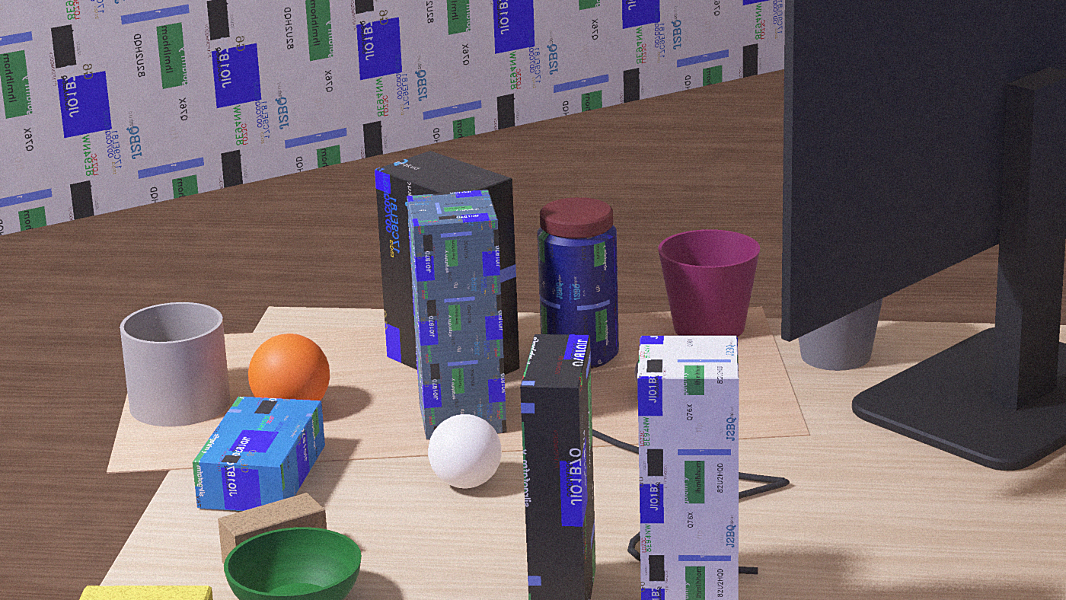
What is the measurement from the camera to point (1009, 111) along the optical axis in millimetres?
1729

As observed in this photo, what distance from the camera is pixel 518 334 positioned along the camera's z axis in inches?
75.76

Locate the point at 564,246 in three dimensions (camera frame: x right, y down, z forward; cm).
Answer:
(2.6, -4.5, 188.3)

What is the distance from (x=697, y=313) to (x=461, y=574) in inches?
17.04

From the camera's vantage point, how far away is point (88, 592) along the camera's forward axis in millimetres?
1569

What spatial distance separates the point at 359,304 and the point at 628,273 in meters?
0.502

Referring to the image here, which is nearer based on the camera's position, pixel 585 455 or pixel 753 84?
pixel 585 455

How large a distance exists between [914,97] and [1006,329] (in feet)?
0.812

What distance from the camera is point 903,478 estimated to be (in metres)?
1.734

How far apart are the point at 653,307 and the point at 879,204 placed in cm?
235.7

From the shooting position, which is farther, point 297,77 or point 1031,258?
point 297,77

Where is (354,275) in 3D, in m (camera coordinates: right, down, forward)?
(-0.333, -0.046, 4.194)

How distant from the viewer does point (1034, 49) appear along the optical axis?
1.739m

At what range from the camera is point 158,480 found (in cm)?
346.2

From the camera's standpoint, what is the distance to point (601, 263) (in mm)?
1894

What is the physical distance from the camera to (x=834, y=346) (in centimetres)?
190.4

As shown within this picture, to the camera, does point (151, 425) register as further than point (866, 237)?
Yes

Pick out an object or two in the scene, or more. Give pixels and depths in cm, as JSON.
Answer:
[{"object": "box", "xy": [559, 467], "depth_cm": 149.9}]
